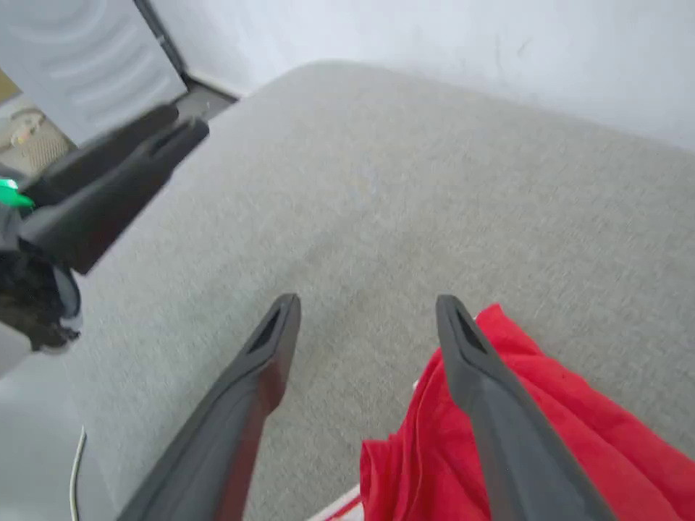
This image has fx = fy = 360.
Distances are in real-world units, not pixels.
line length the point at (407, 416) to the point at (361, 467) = 1.4 in
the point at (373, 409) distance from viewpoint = 7.9 in
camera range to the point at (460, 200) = 10.9 in
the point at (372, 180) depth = 12.4 in
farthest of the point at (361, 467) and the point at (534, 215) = the point at (534, 215)
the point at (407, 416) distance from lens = 7.3 in
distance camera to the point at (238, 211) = 13.1 in
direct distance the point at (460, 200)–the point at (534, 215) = 2.2 in
